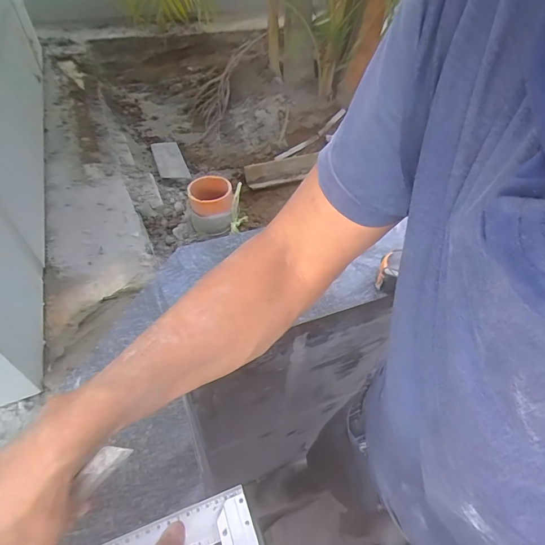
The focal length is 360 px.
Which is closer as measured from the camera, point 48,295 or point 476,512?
point 476,512

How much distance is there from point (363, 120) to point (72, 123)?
3.195 ft

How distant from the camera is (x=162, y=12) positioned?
1.47m

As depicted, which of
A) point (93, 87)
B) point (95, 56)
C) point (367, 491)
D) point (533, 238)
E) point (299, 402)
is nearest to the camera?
point (533, 238)

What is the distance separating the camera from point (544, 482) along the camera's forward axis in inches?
5.32

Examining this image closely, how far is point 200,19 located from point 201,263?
143.5 centimetres

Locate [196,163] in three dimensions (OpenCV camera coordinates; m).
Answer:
(-0.213, -0.304, 1.011)

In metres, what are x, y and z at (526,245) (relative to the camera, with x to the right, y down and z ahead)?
(0.070, -0.007, 0.099)

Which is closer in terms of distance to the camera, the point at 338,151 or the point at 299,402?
the point at 338,151

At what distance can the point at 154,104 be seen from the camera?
1250 millimetres

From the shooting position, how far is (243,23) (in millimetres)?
1590

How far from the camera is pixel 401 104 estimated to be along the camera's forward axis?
19.9 cm

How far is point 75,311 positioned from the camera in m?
0.56

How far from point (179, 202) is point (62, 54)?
977mm

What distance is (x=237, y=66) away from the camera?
44.81 inches

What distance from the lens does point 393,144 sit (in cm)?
21.1

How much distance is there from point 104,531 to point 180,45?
1.69 meters

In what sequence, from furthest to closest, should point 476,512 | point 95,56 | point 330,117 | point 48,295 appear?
point 95,56 > point 330,117 > point 48,295 > point 476,512

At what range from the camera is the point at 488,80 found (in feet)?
0.50

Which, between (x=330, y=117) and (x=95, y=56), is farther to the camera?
(x=95, y=56)

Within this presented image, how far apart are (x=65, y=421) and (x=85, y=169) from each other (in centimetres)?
71.1

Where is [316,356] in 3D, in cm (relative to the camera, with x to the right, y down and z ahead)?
(8.0, 15.3, 65.8)

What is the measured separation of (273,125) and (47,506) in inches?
37.92
